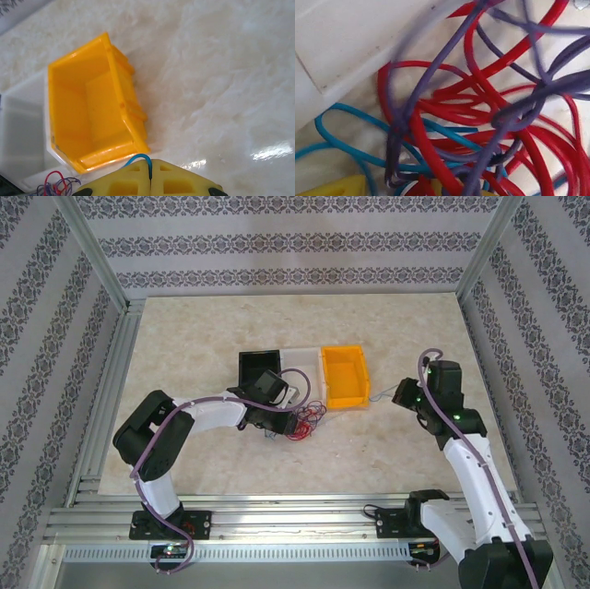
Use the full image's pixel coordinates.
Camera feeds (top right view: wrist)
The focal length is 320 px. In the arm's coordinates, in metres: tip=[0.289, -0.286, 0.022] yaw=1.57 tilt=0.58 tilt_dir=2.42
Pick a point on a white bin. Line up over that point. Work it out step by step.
White bin: pixel (343, 14)
Spot straight below the gripper: (393, 188)
Gap right in the picture ~ -0.025 m
Gap up in the picture ~ 0.045 m
Picture right, in the arm's axes = (cos(yaw), sin(yaw)) = (cos(1.57), sin(1.57)) = (0.001, 1.000)
Picture up, in the arm's axes = (-sin(yaw), cos(yaw)) = (-1.000, 0.001)
Move = gap right * picture right + gap up * picture up = -0.025 * (0.001, 1.000) + 0.045 * (-1.000, 0.001) = (-0.045, -0.025) m
Goal = tip + move = (0.289, -0.286) + (-0.045, -0.025) = (0.244, -0.311) m
Distance to move = sqrt((-0.045)**2 + (-0.025)**2) = 0.051 m
Lined up before the move (within 0.02 m)? 0.051 >= 0.02, so no
